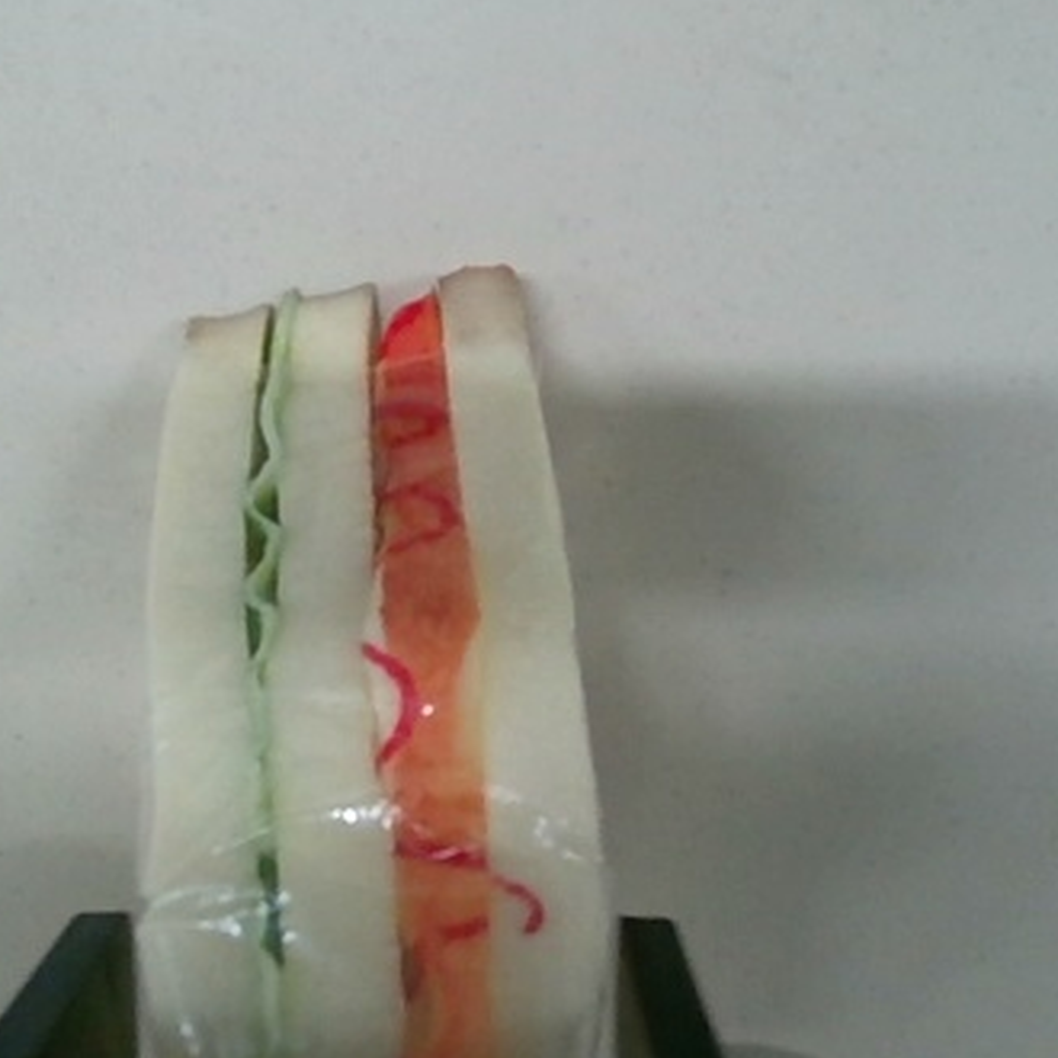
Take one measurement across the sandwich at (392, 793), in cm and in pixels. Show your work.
Physical size ≈ 4.5 cm
Opposite edges: (152, 793), (594, 793)
Size in pixels = 594 − 152 = 442 px
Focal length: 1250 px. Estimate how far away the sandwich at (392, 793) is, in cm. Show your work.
Distance from the camera = focal length × physical size ÷ size in pixels = 1250 × 4.5 ÷ 442 = 12.7 cm
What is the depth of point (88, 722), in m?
0.19
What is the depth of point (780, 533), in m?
0.18
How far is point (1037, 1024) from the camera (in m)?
0.21
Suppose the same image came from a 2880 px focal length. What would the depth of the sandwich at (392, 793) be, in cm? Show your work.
Distance from the camera = focal length × physical size ÷ size in pixels = 2880 × 4.5 ÷ 442 = 29.3 cm
